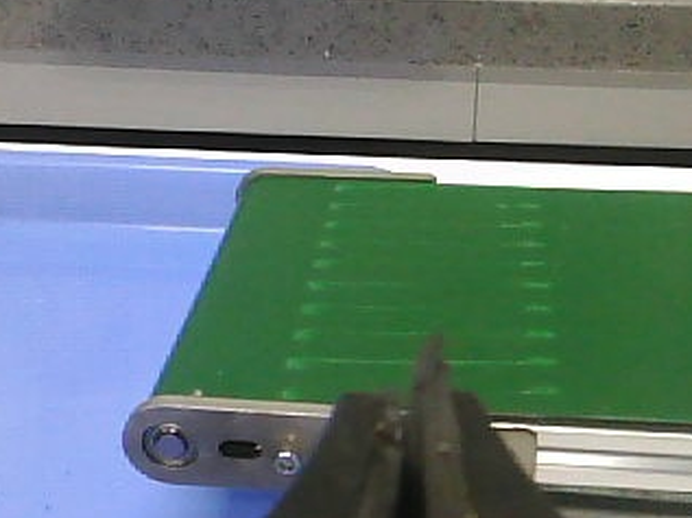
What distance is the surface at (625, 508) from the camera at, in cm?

36.1 cm

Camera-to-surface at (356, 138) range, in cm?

62.8 cm

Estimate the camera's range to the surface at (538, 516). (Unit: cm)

8.8 cm

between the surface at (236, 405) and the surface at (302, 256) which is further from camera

the surface at (302, 256)

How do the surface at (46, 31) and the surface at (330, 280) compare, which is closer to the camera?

the surface at (330, 280)

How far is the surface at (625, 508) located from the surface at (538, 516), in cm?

29.1 cm

